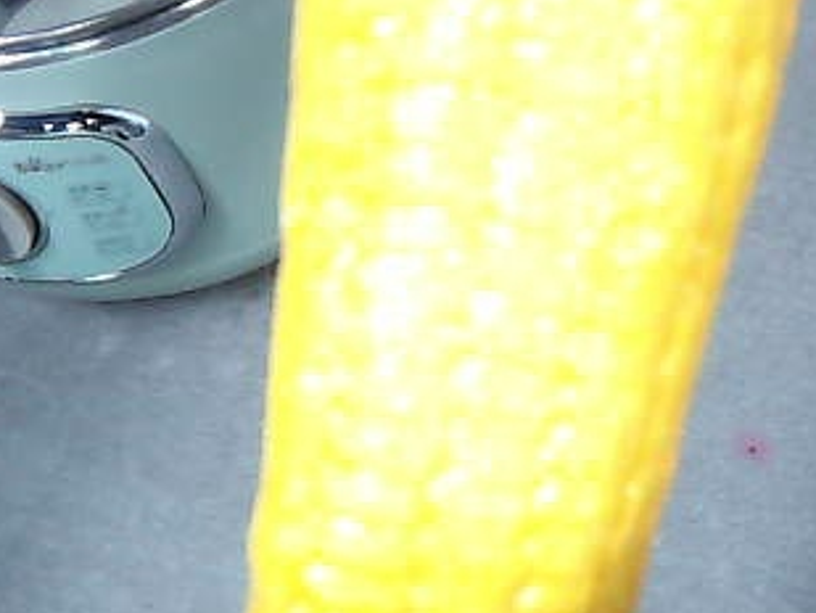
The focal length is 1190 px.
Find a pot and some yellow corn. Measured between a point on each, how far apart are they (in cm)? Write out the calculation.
Pot: at (38, 196), depth ≈ 34.4 cm
Yellow corn: at (513, 355), depth ≈ 9.0 cm
Offset across the image ≈ 13.6 cm
Depth offset = 34.4 - 9.0 = 25.4 cm
Straight-line distance = √(offset across the image² + depth offset²) = √(13.6² + 25.4²) = 28.8 cm
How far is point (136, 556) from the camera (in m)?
0.39
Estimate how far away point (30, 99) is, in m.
0.32
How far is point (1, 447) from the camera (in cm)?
41.2
